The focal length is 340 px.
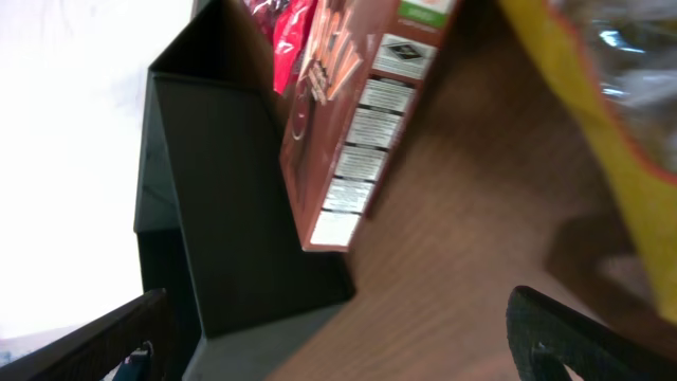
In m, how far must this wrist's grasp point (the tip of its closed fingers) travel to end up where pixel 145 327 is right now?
0.047

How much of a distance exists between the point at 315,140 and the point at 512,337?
9.8cm

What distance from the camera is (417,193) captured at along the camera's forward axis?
147 mm

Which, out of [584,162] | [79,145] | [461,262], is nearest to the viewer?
[584,162]

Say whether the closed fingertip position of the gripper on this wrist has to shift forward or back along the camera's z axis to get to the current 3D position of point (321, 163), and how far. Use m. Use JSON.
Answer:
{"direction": "forward", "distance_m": 0.044}

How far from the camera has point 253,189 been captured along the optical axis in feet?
0.655

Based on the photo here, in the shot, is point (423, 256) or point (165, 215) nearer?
point (423, 256)

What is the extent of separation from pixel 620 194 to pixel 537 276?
41 mm

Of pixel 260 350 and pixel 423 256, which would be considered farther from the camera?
pixel 260 350

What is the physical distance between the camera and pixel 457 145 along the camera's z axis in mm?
130

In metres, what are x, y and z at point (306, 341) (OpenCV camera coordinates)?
(-0.019, 0.100, 0.226)

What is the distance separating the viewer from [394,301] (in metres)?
0.160

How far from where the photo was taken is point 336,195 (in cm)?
13.8

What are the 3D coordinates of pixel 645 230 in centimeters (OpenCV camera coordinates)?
(6.6, 0.9, 7.2)

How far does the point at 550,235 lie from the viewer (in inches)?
4.09

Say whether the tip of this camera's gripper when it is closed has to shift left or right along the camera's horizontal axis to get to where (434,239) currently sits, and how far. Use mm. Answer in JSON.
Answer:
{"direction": "right", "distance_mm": 41}

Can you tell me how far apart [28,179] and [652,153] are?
2.661ft

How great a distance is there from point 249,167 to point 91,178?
598mm

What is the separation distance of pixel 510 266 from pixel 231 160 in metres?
0.160

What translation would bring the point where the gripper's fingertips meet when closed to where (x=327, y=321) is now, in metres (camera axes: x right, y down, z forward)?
(-0.004, 0.042, 0.104)

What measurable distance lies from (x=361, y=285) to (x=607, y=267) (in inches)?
4.34

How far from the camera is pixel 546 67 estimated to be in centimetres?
8.9

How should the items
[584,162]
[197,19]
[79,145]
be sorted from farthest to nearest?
1. [79,145]
2. [197,19]
3. [584,162]

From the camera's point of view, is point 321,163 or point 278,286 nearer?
point 321,163

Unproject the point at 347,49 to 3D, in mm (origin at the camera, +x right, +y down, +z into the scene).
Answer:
(4, -49, 119)

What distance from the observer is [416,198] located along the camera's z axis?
147 mm

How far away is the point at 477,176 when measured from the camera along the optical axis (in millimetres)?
123
